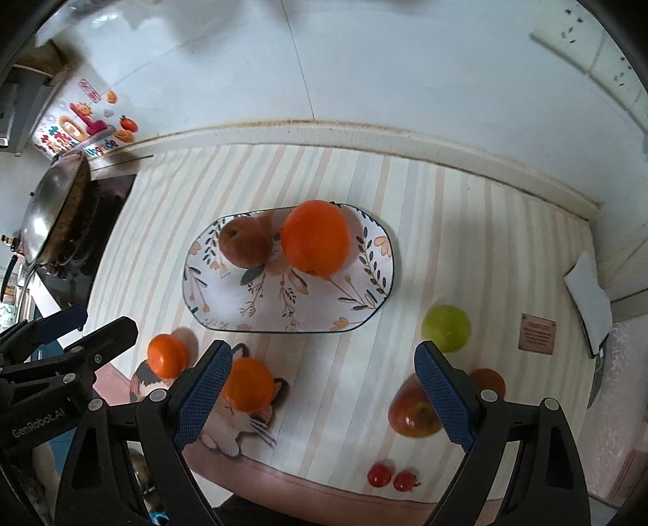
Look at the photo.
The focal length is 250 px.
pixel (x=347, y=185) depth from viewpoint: 34 cm.
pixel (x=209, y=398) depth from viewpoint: 9 cm.
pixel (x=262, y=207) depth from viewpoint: 35 cm.
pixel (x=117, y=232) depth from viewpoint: 41 cm.
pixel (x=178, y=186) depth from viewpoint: 40 cm.
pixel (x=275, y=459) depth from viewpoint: 25 cm.
